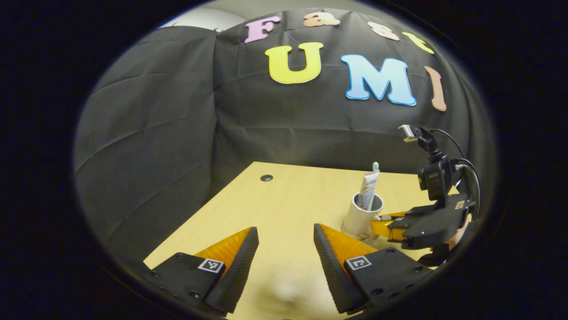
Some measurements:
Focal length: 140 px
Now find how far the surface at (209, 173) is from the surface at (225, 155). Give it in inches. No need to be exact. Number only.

7

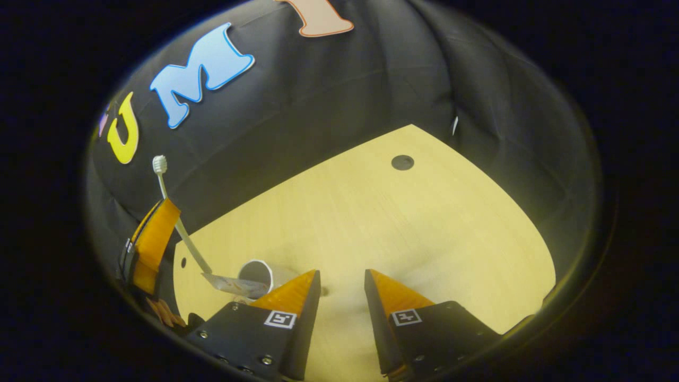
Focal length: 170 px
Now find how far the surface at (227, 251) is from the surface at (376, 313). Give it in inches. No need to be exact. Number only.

20

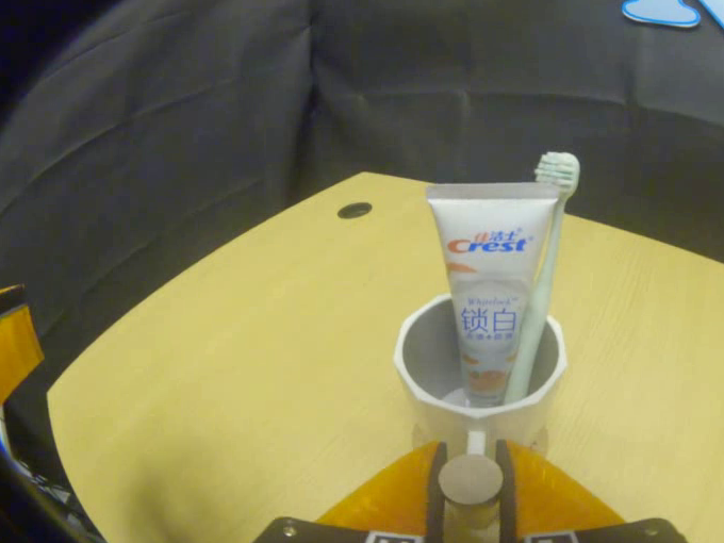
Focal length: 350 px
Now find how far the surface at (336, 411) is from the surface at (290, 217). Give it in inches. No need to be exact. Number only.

17

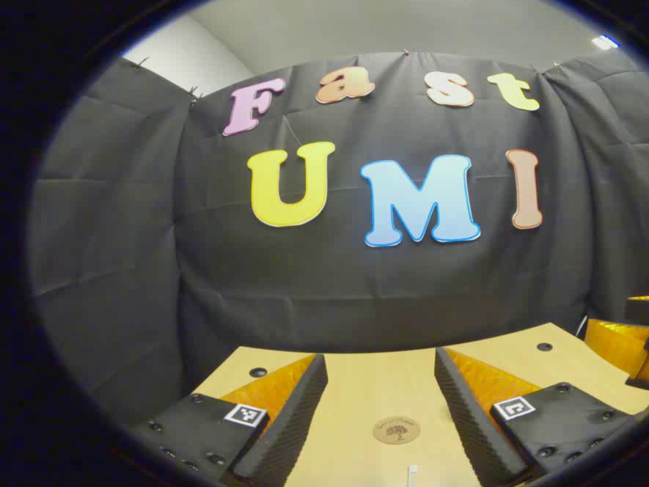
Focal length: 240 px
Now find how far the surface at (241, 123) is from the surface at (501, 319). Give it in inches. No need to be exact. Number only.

51

